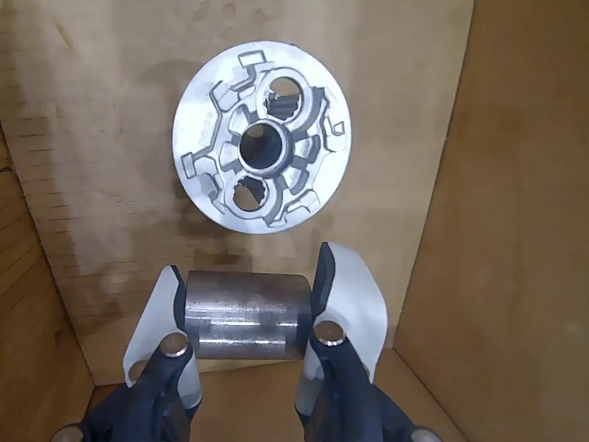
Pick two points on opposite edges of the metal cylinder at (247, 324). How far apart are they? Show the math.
Real size ≈ 3.1 cm
Endpoints: (247, 358), (249, 273)
Size in the image = √((249 - 247)² + (358 - 273)²) = 85 px
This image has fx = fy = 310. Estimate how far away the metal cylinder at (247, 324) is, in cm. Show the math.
Depth = focal length × real size / size in the image = 310 × 3.1 / 85 = 11.3 cm
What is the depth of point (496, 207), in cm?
12.9
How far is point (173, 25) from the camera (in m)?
0.124
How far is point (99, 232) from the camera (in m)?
0.159
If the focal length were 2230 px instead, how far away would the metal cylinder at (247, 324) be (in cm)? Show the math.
Depth = focal length × real size / size in the image = 2230 × 3.1 / 85 = 81.3 cm
